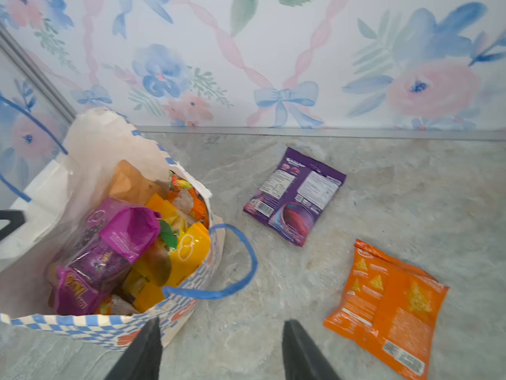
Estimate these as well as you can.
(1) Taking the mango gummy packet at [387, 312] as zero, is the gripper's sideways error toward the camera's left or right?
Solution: Left.
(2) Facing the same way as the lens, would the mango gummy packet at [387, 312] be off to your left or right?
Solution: Right.
